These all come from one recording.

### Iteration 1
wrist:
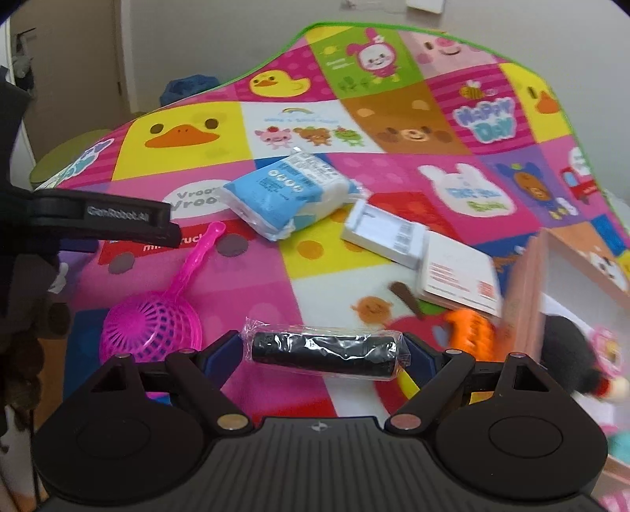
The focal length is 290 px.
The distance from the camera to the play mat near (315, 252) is 26.0 centimetres.
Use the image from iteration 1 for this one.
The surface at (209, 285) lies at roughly 22.2 centimetres from the camera.

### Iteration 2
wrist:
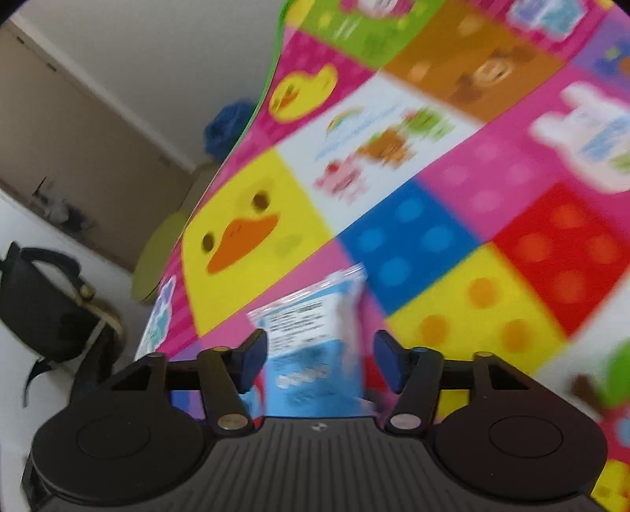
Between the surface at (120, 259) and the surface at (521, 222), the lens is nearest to the surface at (521, 222).
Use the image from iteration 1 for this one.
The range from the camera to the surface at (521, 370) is 7.3 centimetres.
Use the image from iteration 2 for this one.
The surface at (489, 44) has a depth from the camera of 27.1 centimetres.

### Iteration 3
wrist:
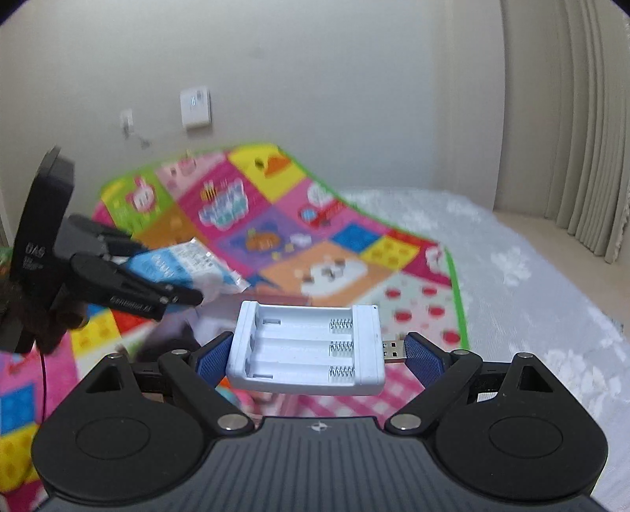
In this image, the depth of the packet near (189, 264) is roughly 27.7 centimetres.
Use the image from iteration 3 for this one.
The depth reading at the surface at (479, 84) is 97.5 centimetres.
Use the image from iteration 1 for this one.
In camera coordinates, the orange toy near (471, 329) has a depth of 19.0 centimetres.
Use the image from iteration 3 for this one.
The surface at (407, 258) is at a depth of 60.1 centimetres.
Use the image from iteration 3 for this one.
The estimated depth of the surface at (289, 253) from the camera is 64.7 centimetres.
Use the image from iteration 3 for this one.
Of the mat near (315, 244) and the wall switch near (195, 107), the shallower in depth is the mat.
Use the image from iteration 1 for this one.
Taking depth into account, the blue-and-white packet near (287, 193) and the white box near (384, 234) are 9.8 centimetres apart.
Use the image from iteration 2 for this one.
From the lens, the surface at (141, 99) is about 139.8 centimetres away.
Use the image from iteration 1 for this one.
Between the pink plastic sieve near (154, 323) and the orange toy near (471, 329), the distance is 21.4 centimetres.
